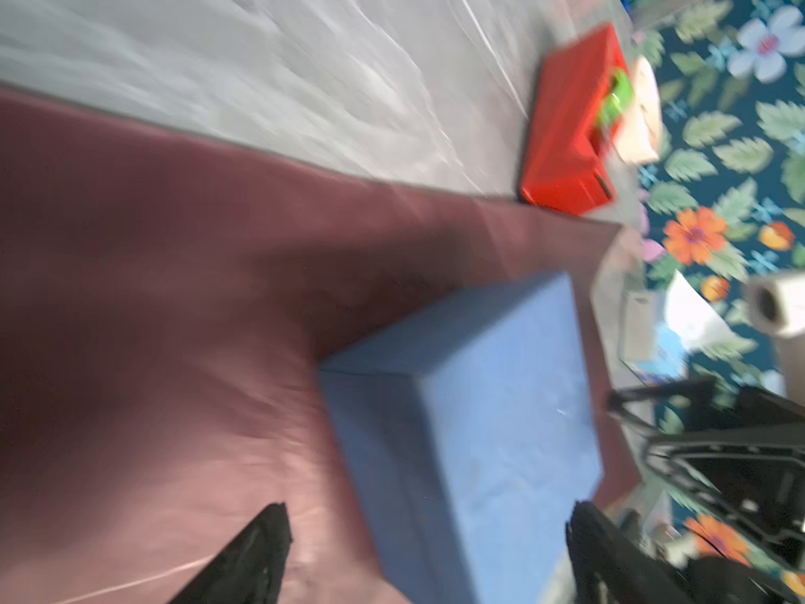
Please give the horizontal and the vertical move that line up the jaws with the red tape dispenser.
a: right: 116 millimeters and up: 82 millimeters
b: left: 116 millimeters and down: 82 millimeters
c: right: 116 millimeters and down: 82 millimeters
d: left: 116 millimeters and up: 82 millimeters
a
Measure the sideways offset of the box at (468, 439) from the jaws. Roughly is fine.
Right: 14 millimeters.
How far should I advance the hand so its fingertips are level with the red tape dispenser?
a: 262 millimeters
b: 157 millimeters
a
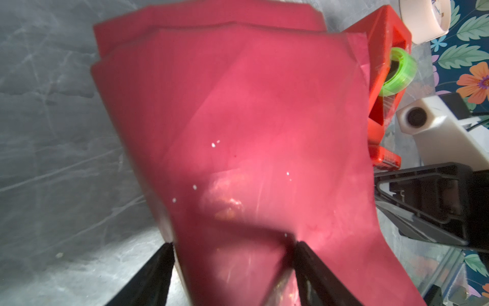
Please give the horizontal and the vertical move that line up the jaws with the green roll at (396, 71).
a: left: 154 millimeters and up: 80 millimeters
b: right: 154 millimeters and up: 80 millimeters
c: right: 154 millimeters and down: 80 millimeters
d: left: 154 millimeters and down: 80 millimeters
b
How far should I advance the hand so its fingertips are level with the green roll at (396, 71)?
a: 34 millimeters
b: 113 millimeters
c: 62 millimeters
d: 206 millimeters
b
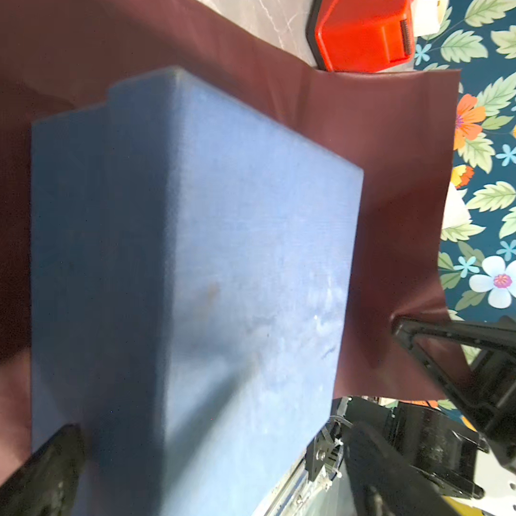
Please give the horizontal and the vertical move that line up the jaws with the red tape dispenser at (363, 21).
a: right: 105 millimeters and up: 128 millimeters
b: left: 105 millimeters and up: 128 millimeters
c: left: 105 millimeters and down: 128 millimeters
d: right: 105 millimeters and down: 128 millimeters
a
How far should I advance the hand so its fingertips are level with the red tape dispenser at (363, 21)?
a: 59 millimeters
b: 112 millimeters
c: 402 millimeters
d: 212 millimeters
d
